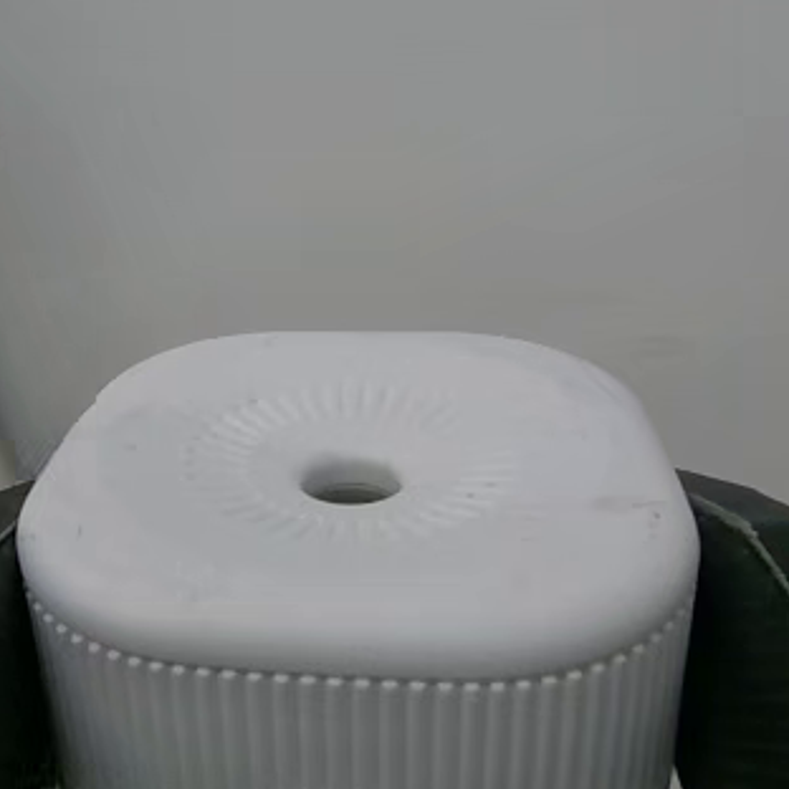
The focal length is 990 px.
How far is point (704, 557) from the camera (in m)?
0.08
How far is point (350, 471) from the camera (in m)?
0.09
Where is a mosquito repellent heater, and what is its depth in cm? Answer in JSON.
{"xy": [362, 587], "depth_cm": 6.9}
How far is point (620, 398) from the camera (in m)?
0.10
